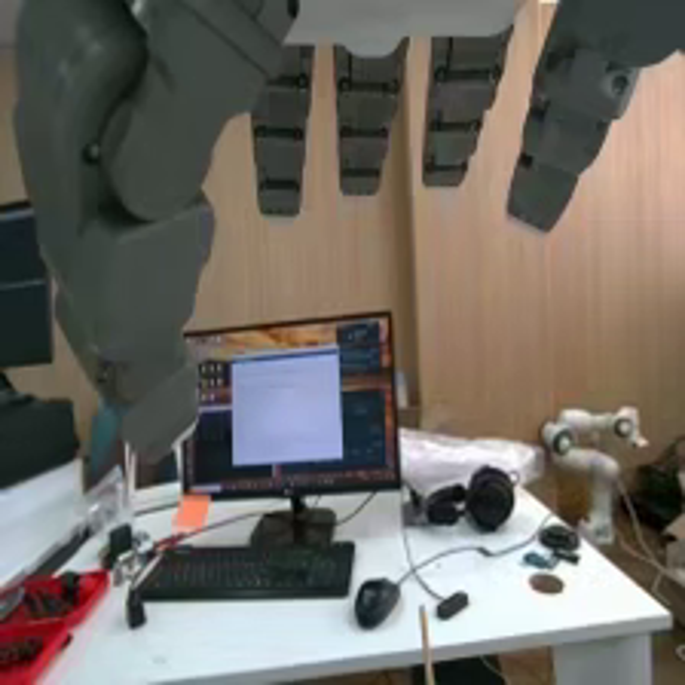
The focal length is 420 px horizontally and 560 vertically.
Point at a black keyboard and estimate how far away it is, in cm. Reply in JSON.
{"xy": [181, 573], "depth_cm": 87.1}
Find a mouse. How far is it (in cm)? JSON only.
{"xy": [377, 600], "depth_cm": 70.5}
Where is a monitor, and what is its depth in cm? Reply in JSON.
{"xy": [298, 411], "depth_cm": 101.1}
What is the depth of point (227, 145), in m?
2.633
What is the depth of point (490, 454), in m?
1.085
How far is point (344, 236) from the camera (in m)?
2.642
